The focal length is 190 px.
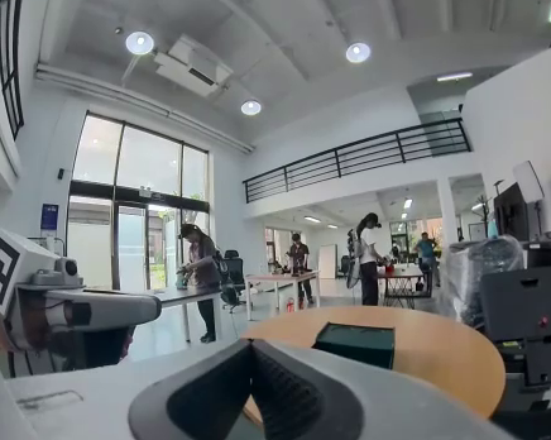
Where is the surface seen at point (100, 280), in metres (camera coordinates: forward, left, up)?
(2.710, 3.406, -1.106)

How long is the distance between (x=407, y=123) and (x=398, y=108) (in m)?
0.472

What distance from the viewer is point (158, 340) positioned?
1987mm

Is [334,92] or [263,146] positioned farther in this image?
[263,146]

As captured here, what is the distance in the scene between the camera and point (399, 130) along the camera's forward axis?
12.882 feet

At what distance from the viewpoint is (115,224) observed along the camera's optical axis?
312.9 cm

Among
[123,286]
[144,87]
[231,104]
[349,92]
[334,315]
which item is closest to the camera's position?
[334,315]

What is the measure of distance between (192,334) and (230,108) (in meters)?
6.132

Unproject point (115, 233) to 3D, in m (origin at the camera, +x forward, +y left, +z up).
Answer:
(3.106, 3.237, -0.197)

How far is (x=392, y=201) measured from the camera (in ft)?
17.391

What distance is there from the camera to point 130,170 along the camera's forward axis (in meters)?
3.546

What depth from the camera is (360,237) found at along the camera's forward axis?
2.766 metres

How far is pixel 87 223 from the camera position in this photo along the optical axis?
273.2 centimetres

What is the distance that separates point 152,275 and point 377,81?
7.359 metres

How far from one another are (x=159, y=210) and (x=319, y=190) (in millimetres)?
3957

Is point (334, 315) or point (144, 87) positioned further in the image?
point (144, 87)

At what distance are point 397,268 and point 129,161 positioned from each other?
5.696 m

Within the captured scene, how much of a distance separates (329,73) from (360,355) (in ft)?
21.136

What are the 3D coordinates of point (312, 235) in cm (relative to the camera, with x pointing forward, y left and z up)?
(775.4, -152.4, -63.0)

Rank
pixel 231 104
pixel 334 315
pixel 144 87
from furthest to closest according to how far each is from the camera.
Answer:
1. pixel 231 104
2. pixel 144 87
3. pixel 334 315

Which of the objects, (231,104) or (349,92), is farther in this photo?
(231,104)

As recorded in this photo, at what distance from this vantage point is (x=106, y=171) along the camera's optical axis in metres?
3.097

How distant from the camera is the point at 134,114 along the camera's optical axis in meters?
3.504
